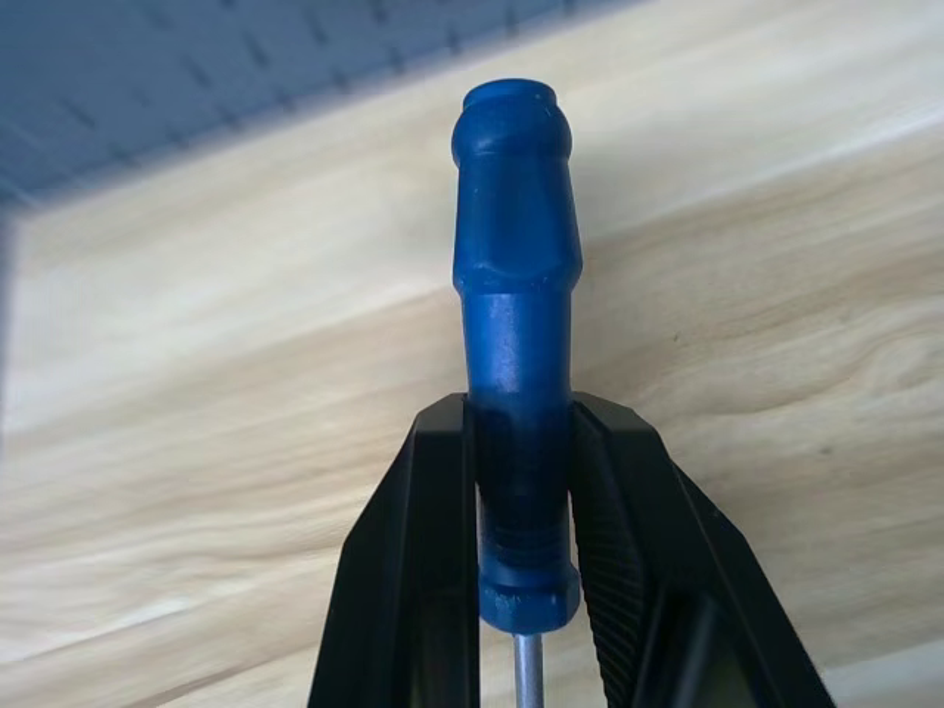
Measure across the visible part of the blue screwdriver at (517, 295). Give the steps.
True size ~ 9.1 cm
Endpoints: (515, 80), (521, 636)
Size in pixels = sqrt((521 - 515)**2 + (636 - 80)**2) = 556 px
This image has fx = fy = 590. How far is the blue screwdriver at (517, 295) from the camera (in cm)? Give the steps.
Distance from the camera = focal length * true size / size in pixels = 590 * 9.1 / 556 = 9.7 cm
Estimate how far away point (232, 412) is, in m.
0.21
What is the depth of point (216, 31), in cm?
22.2
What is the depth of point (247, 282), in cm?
23.4
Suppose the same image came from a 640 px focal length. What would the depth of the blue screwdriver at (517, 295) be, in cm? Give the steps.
Distance from the camera = focal length * true size / size in pixels = 640 * 9.1 / 556 = 10.5 cm
